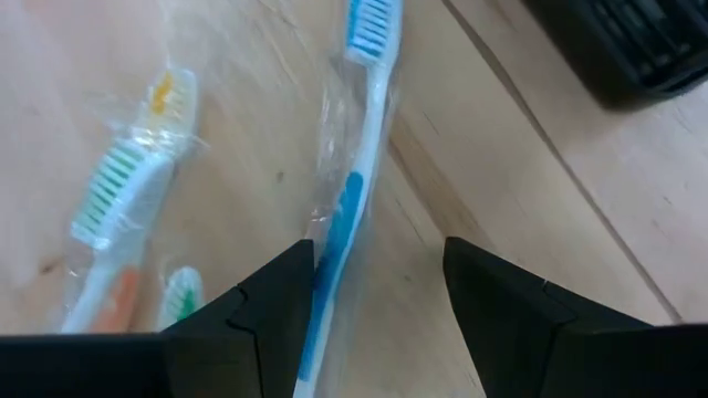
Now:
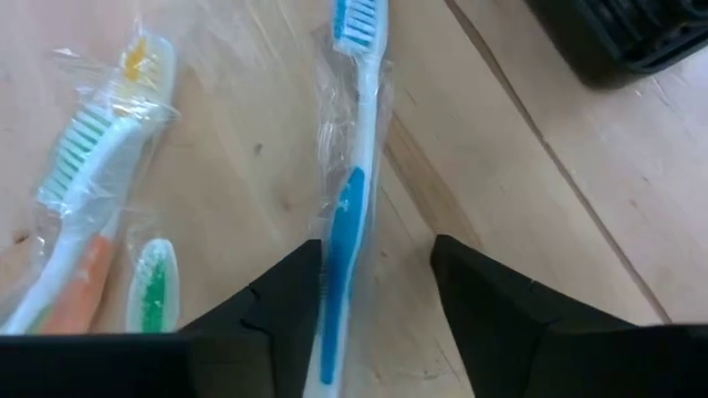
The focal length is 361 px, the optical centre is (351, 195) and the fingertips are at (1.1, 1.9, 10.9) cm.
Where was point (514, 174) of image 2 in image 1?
[535, 197]
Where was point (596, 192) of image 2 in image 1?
[617, 213]
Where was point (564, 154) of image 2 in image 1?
[584, 175]
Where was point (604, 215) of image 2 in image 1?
[626, 235]
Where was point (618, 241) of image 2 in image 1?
[640, 262]
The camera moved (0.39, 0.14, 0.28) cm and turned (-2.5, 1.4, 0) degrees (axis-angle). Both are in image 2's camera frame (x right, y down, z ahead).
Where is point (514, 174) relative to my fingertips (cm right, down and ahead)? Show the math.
Same point in image 1: (535, 197)
Lens distortion: small
Without the rotation = (535, 197) rotated by (2.5, -1.4, 0) degrees = (524, 181)
Parallax in x = 524 - 514 = 10 px
Pixels from centre = 524 - 351 = 173 px
Depth = (focal length * move right - pixels from centre * move ahead) / parallax = (361 * 0.39 - 173 * 0.28) / 10 = (140.79 - 48.44) / 10 = 92.35 / 10 = 9.2 cm
Right of the camera = (x - centre x) * depth / focal length = (514 - 351) * 9.2 / 361 = 4.2 cm
Down from the camera = (y - centre y) * depth / focal length = (174 - 195) * 9.2 / 361 = -0.5 cm
From the fingertips = (right, down, depth) - fingertips = (4.2, -0.5, 9.2) - (1.1, 1.9, 10.9) = (3.1, -2.4, -1.7) cm
Is that point where the fingertips would close? no
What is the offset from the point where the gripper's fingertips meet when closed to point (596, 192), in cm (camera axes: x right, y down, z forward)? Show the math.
Same point in image 1: (617, 213)
Lens distortion: small
Without the rotation = (617, 213) rotated by (2.5, -1.4, 0) degrees = (603, 197)
Parallax in x = 603 - 596 = 7 px, too small to triangulate
Depth ≈ 9.7 cm
Right of the camera = (x - centre x) * depth / focal length = (596 - 351) * 9.7 / 361 = 6.6 cm
Down from the camera = (y - centre y) * depth / focal length = (192 - 195) * 9.7 / 361 = -0.1 cm
From the fingertips = (right, down, depth) - fingertips = (6.6, -0.1, 9.7) - (1.1, 1.9, 10.9) = (5.5, -2.0, -1.2) cm
Is that point where the fingertips would close? no
